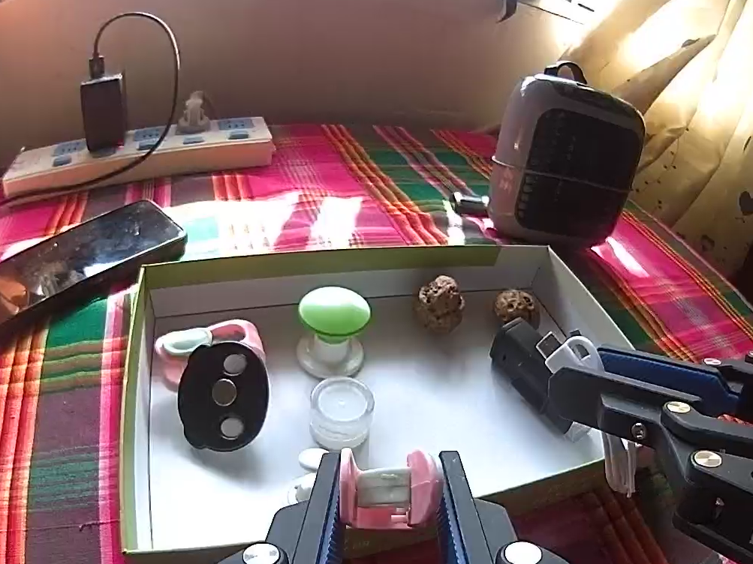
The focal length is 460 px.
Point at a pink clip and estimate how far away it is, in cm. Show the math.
Position in the image: (378, 514)
Edges: (339, 489), (440, 490)
Size in pixels = sqrt((440 - 339)**2 + (490 - 489)**2) = 101 px
True size ~ 2.4 cm
Distance from the camera = focal length * true size / size in pixels = 460 * 2.4 / 101 = 10.9 cm
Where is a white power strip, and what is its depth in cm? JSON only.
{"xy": [239, 141], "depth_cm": 35.8}
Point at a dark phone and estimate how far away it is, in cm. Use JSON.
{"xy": [77, 263], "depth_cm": 23.6}
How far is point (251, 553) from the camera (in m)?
0.08
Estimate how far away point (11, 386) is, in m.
0.18
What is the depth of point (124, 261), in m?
0.24
